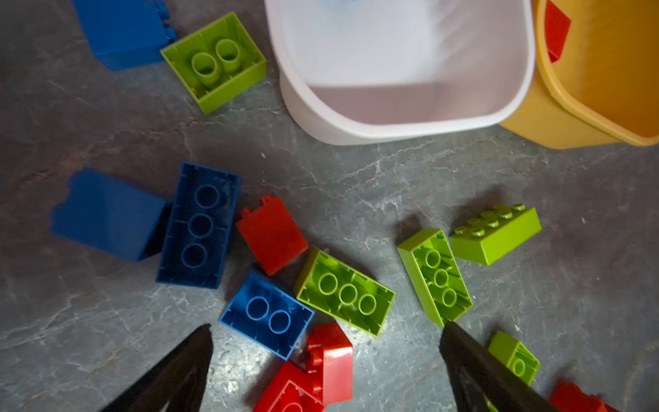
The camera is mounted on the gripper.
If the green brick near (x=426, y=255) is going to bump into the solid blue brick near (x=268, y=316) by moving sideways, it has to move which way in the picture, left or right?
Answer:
left
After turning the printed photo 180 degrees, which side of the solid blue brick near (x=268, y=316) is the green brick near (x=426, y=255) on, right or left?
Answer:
left
